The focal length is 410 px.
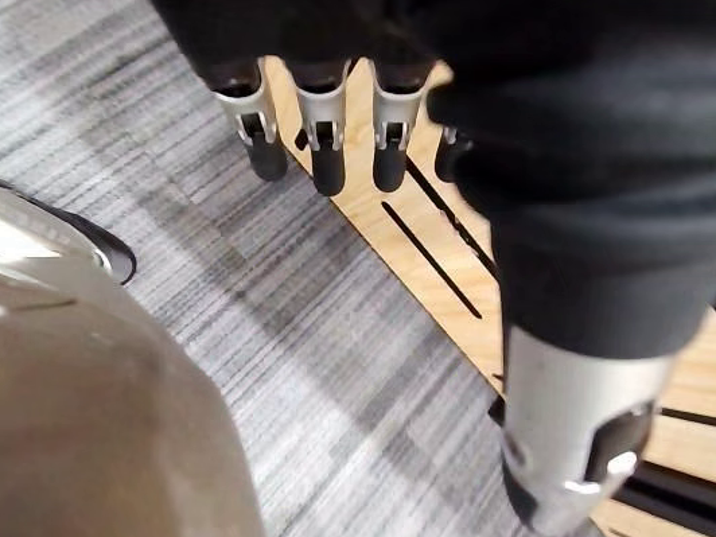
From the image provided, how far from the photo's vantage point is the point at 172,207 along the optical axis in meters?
0.60

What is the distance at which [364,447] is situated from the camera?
2.188 feet

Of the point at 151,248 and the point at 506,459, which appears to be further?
the point at 151,248

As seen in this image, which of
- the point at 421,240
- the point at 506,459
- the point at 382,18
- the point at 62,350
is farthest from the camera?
the point at 421,240

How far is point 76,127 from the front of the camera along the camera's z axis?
0.57 meters

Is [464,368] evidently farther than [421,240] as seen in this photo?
Yes

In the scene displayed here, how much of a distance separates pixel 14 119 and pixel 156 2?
25.15 inches

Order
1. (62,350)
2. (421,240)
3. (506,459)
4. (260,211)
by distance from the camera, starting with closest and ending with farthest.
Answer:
(506,459), (62,350), (421,240), (260,211)

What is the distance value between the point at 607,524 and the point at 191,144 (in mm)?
952

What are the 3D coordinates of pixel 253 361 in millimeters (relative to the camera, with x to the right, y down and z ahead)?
(-157, 140, 622)

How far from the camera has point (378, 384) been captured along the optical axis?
0.69m

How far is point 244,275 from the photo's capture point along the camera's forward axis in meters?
0.63

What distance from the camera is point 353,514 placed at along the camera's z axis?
25.59 inches

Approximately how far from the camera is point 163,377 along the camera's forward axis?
168 mm

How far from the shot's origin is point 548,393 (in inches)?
3.01

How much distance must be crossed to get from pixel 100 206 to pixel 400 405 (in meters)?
0.54

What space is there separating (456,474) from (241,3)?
0.79 meters

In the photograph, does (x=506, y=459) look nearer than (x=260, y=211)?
Yes

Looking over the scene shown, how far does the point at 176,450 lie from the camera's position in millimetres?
141

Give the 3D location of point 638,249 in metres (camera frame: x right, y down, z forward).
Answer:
(0.038, -0.003, 0.055)

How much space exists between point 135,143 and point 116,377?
21.38 inches

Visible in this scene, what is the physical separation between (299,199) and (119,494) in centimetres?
58.2

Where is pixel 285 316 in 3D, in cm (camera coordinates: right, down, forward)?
(-11.2, 7.6, 64.5)
